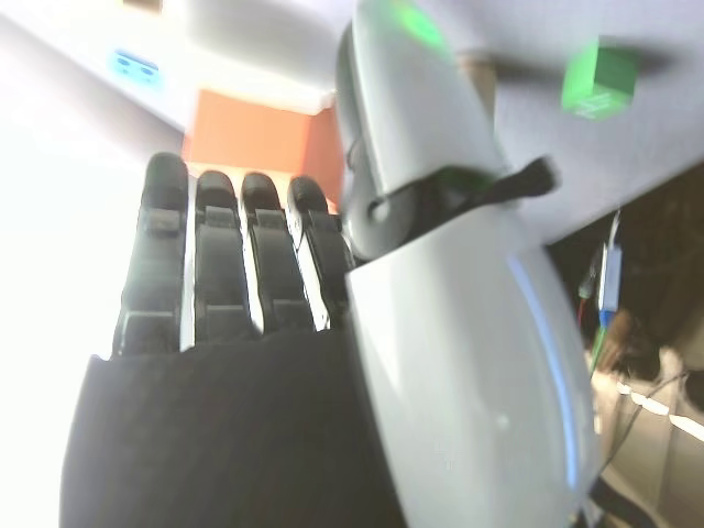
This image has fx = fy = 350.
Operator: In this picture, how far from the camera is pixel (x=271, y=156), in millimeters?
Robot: Estimated at 241mm.
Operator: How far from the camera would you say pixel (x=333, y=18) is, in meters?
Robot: I'd estimate 0.223m.
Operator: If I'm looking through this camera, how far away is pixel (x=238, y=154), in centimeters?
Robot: It's 24.2cm away.
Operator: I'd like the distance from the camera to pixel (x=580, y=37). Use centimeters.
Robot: About 20.5cm.
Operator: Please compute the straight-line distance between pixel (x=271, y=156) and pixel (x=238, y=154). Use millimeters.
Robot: The distance is about 23mm.
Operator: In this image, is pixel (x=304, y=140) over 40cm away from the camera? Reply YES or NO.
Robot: NO
